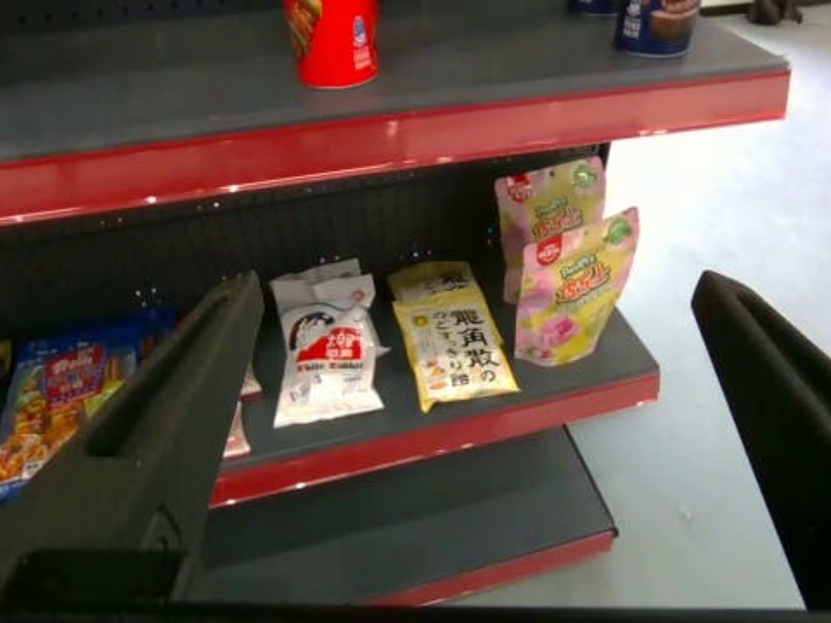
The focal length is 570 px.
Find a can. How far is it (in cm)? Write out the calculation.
Location: (341, 40)
Edges: (293, 44), (374, 44)
Apparent span = 374 - 293 = 81 px
Actual span ≈ 6.2 cm
Depth = focal length * actual span / apparent span = 570 * 6.2 / 81 = 43.6 cm
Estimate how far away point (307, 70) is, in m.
0.447
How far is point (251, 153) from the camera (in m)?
0.403
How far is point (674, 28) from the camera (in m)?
0.481
